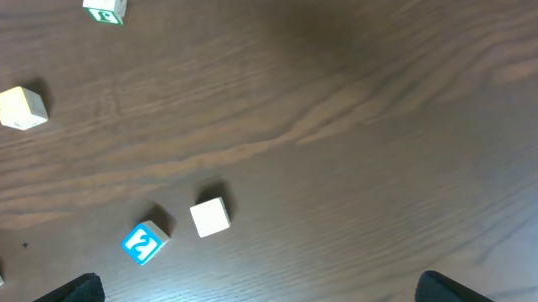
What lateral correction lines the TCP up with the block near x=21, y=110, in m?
0.225 m left.
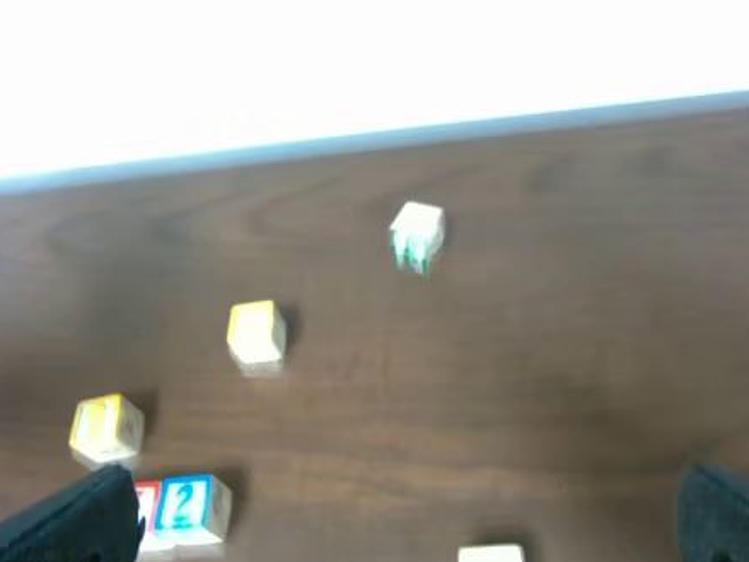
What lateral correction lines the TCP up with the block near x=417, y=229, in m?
0.011 m right.
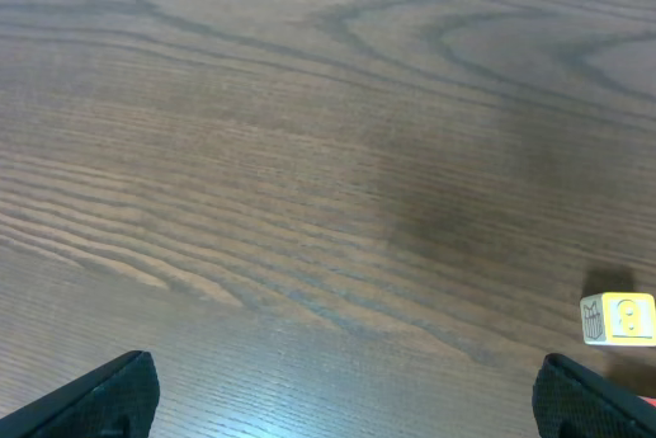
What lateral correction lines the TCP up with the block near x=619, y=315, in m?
0.164 m right.
